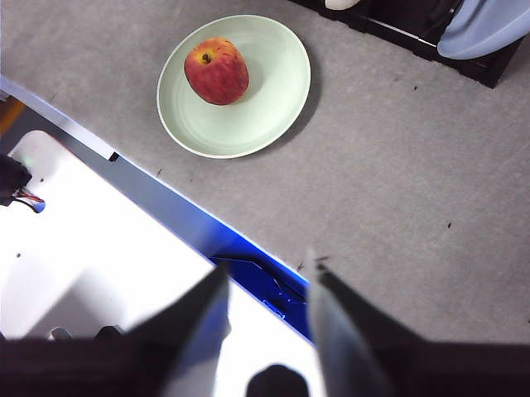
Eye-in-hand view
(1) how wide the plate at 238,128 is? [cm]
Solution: It's about 20.0cm across.
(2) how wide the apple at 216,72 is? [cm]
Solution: It's about 6.8cm across.
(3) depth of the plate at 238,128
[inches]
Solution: It's about 18.6in away.
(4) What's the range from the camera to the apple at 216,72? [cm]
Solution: Roughly 42.5cm.
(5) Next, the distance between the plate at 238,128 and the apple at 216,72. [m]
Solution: Best guess: 0.075m.
